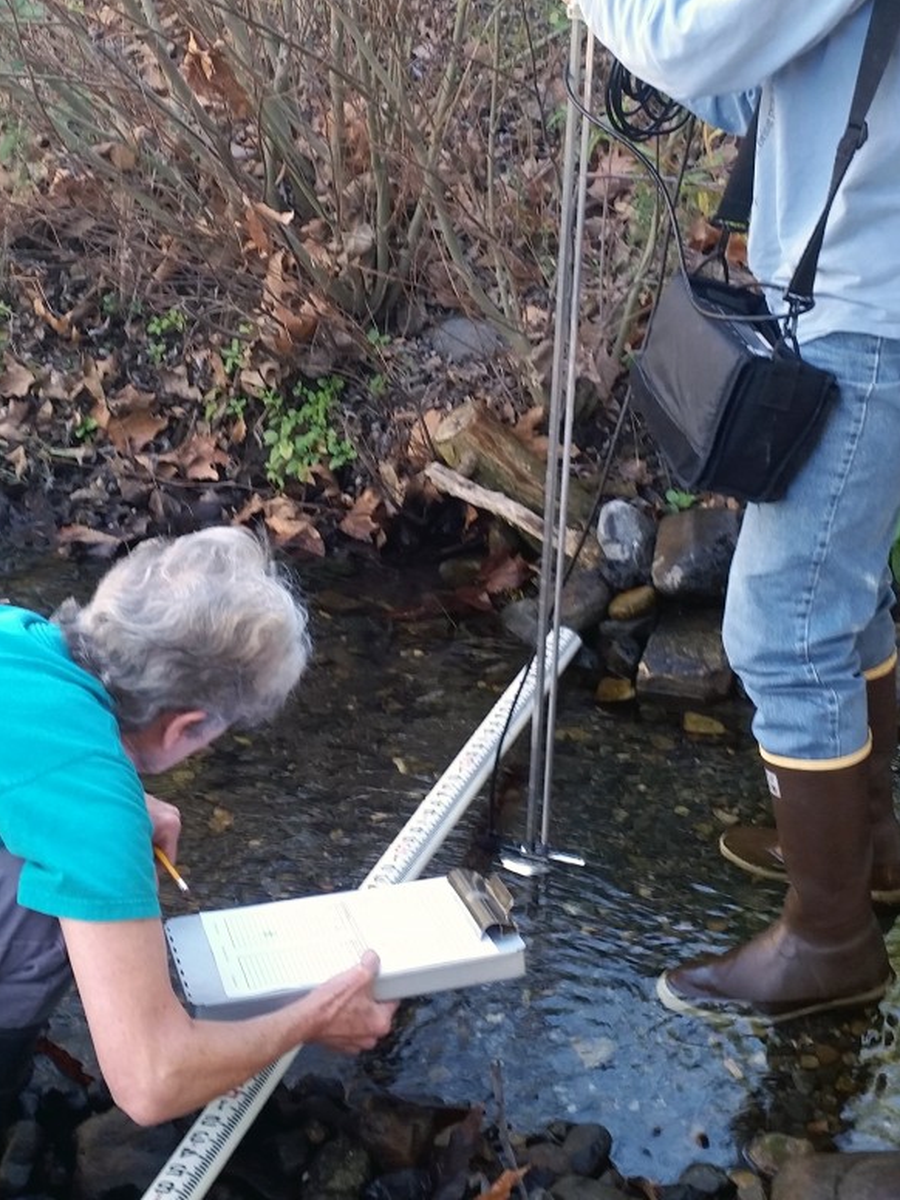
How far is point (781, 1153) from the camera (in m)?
2.516
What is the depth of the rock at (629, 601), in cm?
436.3
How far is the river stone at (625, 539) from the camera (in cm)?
446.5
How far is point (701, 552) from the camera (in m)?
4.324
